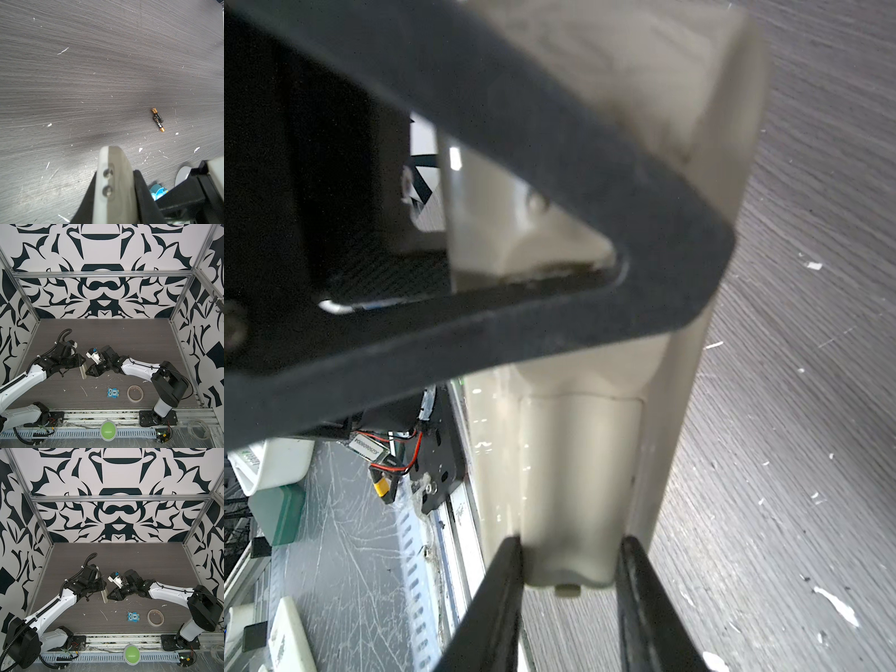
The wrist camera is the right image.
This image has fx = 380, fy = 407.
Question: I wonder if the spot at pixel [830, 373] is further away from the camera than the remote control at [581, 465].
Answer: yes

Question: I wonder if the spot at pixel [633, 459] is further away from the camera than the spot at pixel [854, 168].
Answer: no

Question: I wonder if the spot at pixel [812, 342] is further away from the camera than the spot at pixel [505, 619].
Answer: yes

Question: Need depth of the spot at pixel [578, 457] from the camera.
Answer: ~7.7 cm

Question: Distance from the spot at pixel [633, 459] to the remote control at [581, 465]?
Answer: ~1.1 cm

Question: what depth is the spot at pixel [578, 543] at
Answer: ~8.7 cm

